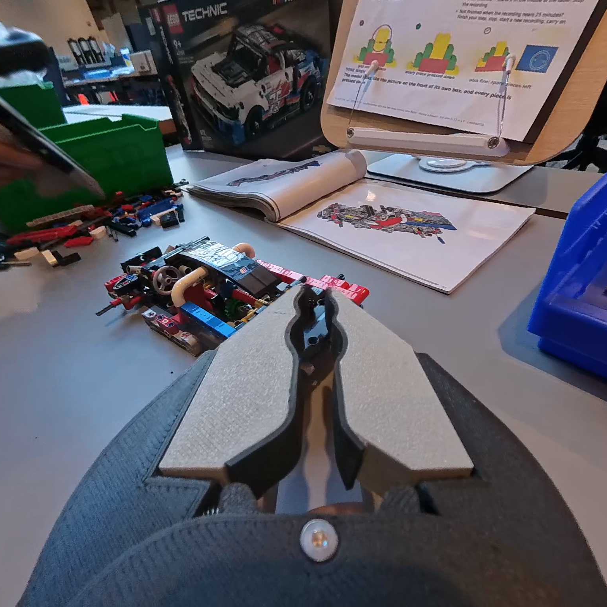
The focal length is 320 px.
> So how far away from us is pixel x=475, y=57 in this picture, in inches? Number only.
14.8
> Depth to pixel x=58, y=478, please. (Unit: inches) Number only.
7.5
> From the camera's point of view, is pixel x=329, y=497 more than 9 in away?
No.
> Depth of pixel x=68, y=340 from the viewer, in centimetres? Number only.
29.5
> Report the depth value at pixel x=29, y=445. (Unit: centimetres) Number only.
21.1
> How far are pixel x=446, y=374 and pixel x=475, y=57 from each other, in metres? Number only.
0.449
